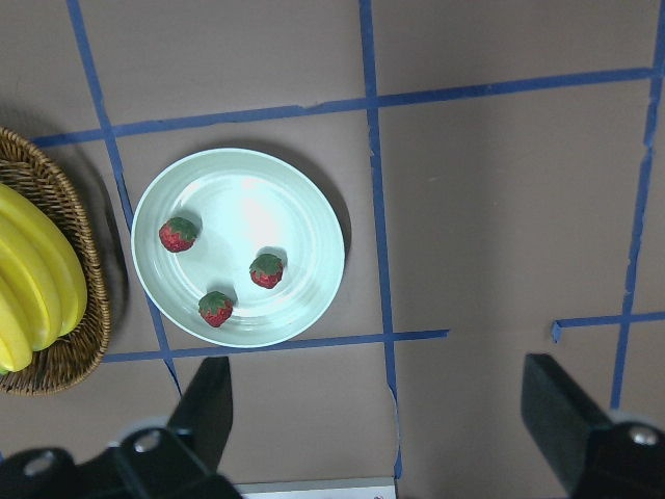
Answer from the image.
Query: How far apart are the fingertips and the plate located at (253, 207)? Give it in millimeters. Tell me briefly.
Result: Estimated at 315 mm.
